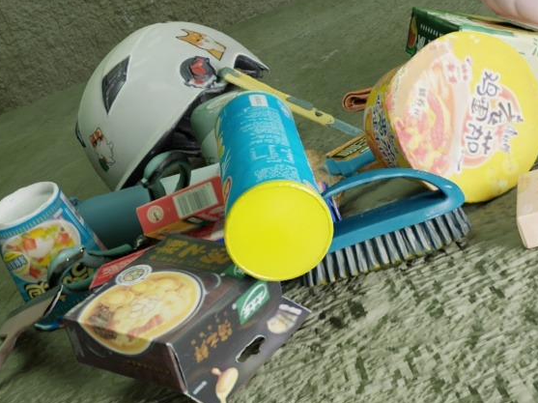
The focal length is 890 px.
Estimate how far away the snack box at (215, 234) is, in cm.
72.9
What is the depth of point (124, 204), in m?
0.896
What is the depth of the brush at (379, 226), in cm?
67.0
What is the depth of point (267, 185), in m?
0.633
